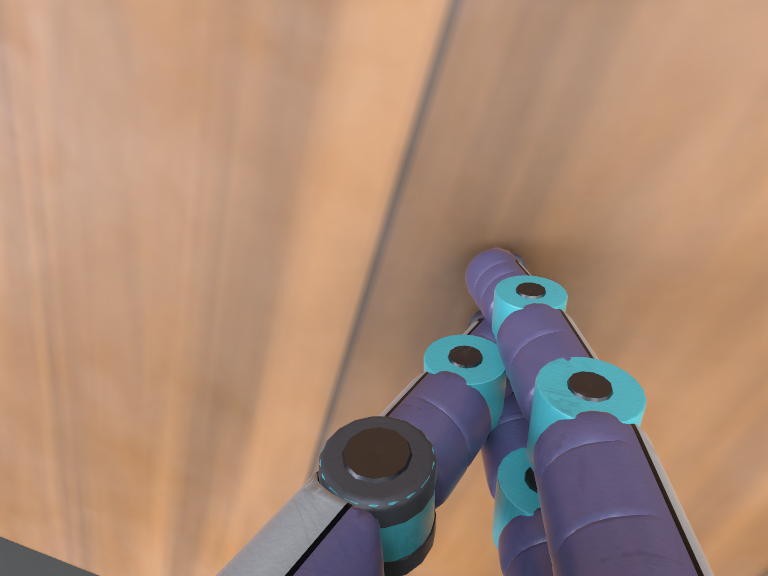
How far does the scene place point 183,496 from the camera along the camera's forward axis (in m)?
0.200

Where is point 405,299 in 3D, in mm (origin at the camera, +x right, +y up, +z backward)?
(6, -3, -134)

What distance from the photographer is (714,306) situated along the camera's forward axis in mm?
117

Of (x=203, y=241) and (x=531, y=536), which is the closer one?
(x=531, y=536)

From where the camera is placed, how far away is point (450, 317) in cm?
13.3

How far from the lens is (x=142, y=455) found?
0.192 metres

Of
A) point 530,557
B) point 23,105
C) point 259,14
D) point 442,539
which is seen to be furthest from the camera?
point 442,539

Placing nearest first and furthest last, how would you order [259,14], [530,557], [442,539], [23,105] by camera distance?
1. [530,557]
2. [259,14]
3. [23,105]
4. [442,539]

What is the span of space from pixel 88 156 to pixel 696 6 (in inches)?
5.52

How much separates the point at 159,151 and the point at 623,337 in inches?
4.89

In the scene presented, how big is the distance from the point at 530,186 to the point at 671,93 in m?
0.031

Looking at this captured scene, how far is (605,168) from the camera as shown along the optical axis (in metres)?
0.107

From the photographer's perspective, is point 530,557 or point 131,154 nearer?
point 530,557

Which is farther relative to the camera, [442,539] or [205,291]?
[442,539]

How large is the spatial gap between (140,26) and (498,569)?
7.68 inches

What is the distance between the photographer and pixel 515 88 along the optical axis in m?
0.104

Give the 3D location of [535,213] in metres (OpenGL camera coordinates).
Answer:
(0.034, 0.017, -0.115)

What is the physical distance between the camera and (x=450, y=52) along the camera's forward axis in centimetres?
10.3

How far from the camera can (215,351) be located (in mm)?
158

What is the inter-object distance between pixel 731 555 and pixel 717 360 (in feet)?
0.240

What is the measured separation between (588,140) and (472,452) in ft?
0.221

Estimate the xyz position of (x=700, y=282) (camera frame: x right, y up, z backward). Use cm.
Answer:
(7.1, 0.1, -11.5)

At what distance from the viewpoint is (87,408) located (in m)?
0.185
